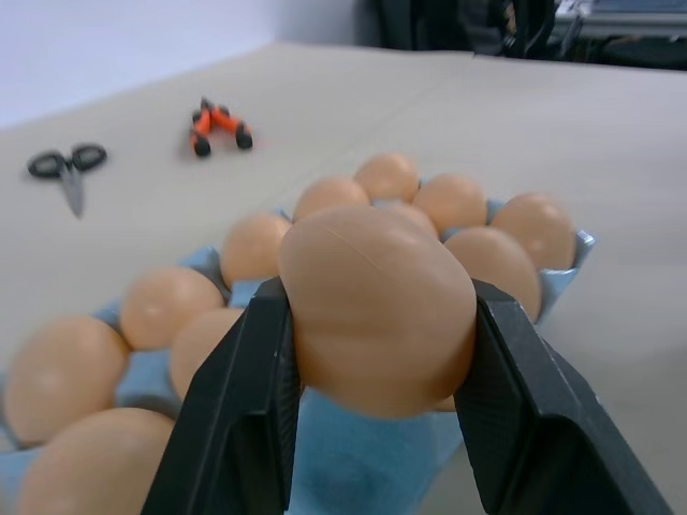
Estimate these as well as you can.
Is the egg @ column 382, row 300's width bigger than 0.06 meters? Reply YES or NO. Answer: NO
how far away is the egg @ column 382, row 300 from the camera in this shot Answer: Estimated at 7.3 centimeters.
